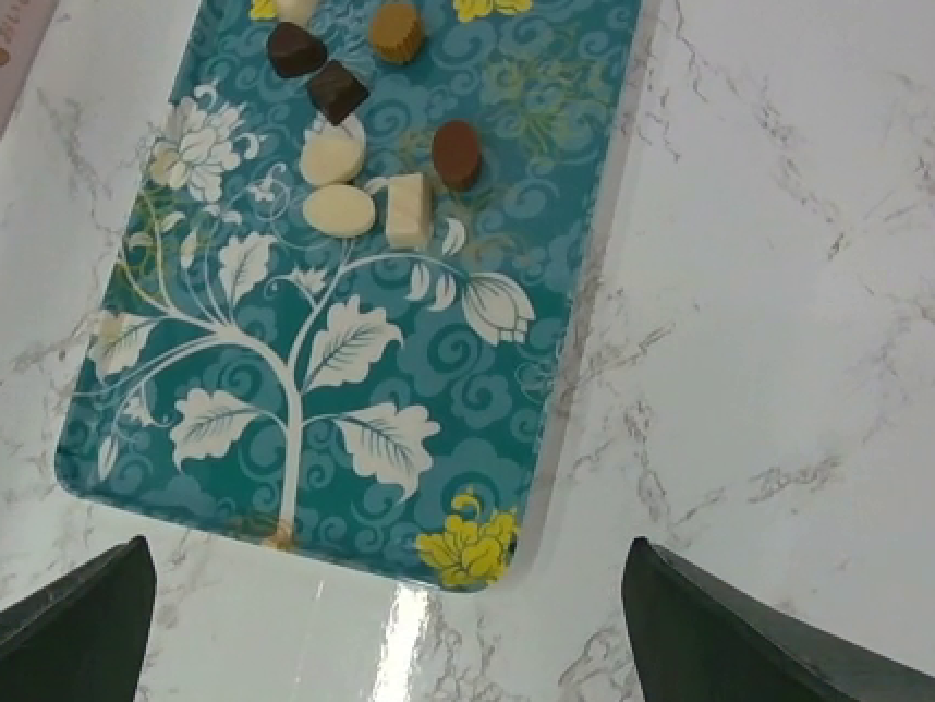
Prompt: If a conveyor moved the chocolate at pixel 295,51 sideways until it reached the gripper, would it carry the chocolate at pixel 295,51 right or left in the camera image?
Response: right

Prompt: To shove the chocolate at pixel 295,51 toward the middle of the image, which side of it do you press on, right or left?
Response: left

